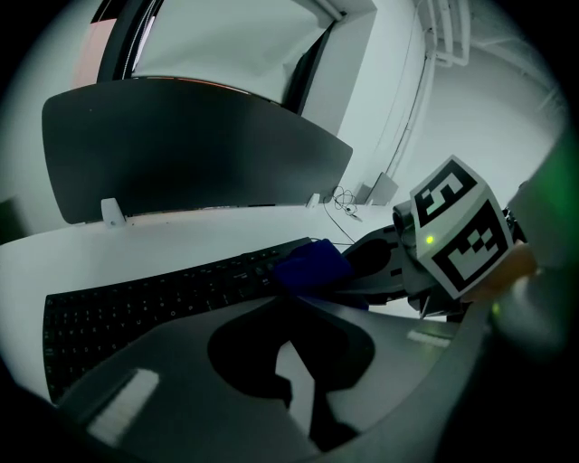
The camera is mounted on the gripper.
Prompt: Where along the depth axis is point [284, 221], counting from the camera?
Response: 369mm

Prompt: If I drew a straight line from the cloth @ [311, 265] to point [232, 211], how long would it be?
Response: 258mm

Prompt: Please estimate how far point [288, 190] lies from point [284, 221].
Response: 98mm

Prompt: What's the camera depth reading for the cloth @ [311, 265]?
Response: 154mm

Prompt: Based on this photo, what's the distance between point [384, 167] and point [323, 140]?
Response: 1005mm

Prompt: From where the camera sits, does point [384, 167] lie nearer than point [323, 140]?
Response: no

